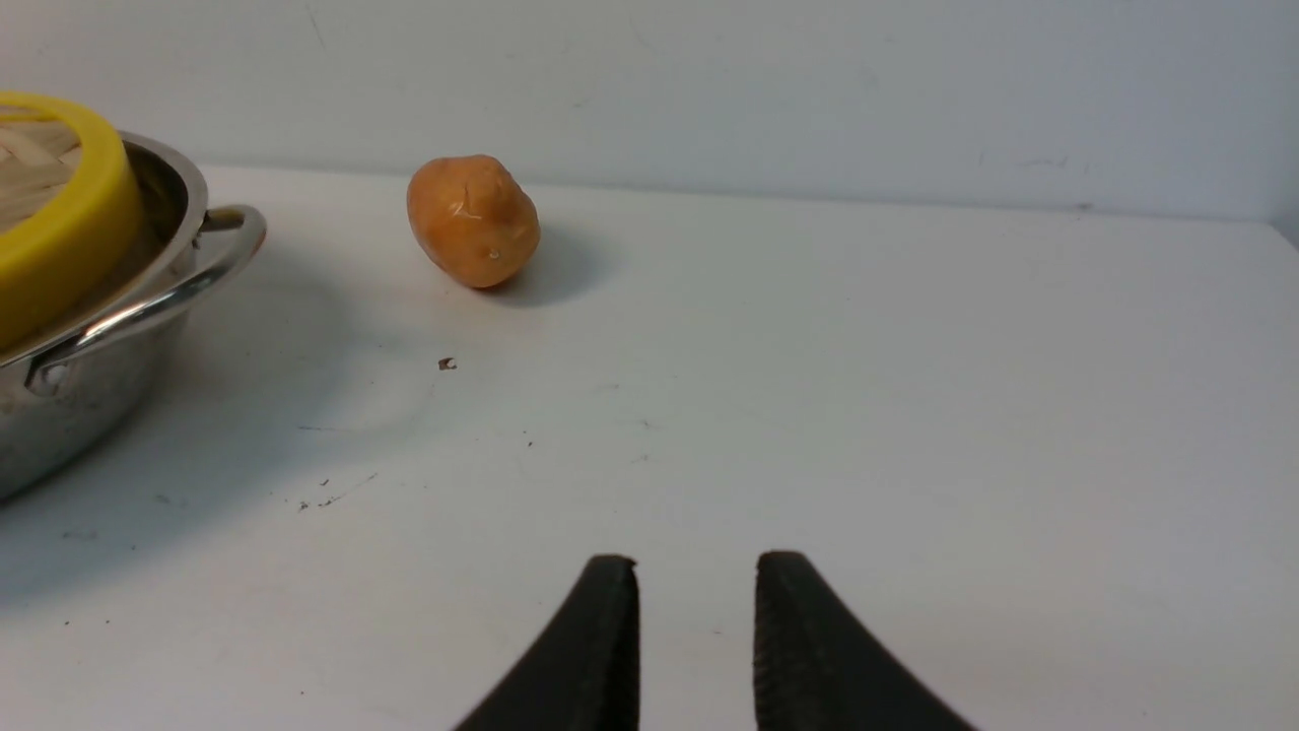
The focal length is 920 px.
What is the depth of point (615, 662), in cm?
8.9
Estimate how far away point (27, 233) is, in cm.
32.5
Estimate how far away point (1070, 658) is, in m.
0.297
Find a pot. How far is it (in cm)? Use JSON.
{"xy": [78, 372], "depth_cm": 32.4}
